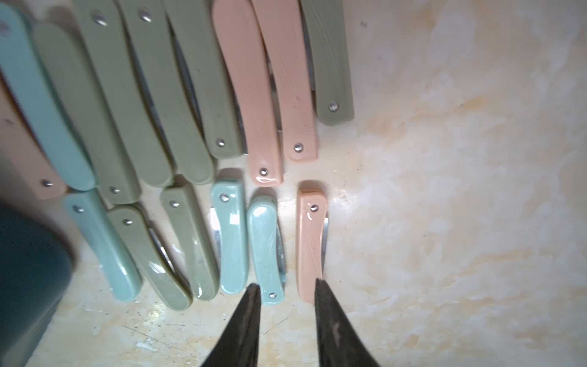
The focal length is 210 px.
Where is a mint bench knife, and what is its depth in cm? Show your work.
Location: (264, 248)
Edge pixels: (251, 252), (283, 247)
Size in pixels = sqrt((283 - 251)^2 + (252 - 247)^2) = 32 px
Real size ≈ 2.5 cm
Distance from the camera = focal length * real size / size in pixels = 210 * 2.5 / 32 = 16.4 cm
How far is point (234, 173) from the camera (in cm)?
14.7
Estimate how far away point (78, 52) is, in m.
0.113
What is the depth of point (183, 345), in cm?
22.3
